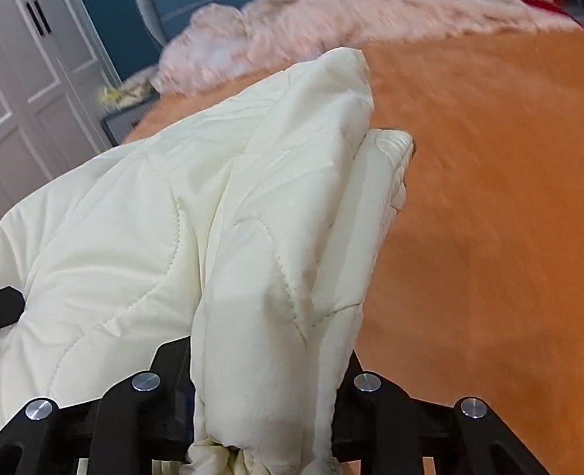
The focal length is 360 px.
**Question:** From where this photo was taken, how far away is the point at x=215, y=17?
**Answer:** 4.3 feet

**Question:** Looking at this photo, what's the depth of the point at x=358, y=44?
**Answer:** 3.7 feet

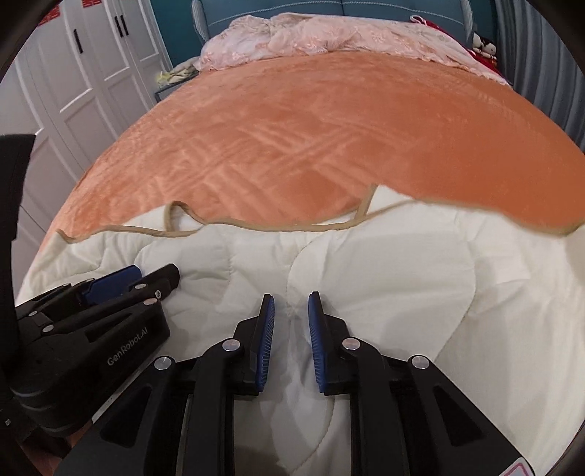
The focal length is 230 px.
**Question:** From where this photo was taken, how far away is the point at x=358, y=375?
**Answer:** 0.2 feet

**Question:** Looking at this photo, what's the depth of the point at x=243, y=371?
**Answer:** 0.2 feet

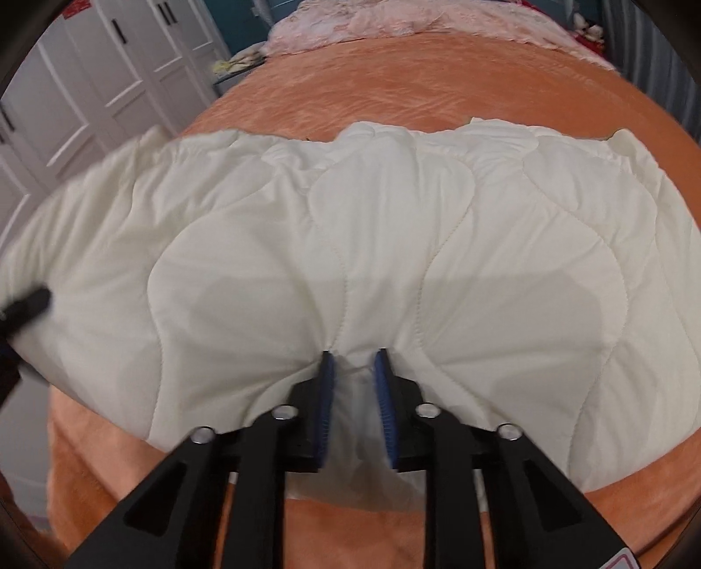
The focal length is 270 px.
**Question:** From where this photo was taken, how far away is the point at x=296, y=131?
**Answer:** 1.1 feet

**Question:** Looking at this photo, what's the depth of the point at x=504, y=377?
**Answer:** 0.3 feet

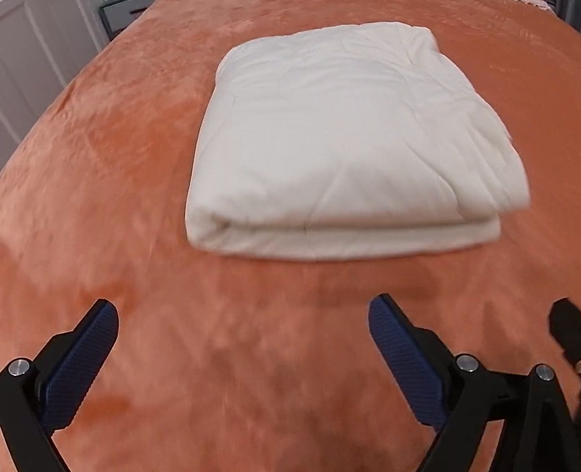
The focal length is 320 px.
**Question:** From where this photo was taken, how far away is the point at x=72, y=365?
**Answer:** 0.2 feet

**Question:** Looking at this photo, what's the depth of the point at x=96, y=358?
**Answer:** 0.3 feet

